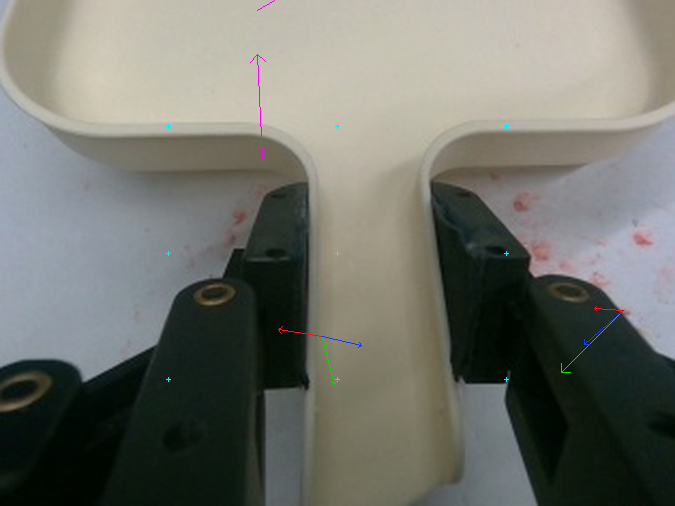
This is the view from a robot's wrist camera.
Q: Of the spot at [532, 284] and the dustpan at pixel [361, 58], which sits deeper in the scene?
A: The dustpan at pixel [361, 58].
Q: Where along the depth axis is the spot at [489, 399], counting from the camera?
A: 111 millimeters.
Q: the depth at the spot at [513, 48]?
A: 123 millimeters.
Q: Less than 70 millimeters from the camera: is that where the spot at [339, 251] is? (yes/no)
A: No.
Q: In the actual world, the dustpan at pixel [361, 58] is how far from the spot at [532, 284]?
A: 81 millimeters.
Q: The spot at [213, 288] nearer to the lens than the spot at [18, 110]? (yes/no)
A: Yes.
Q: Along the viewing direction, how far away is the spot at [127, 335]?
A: 128 millimeters.
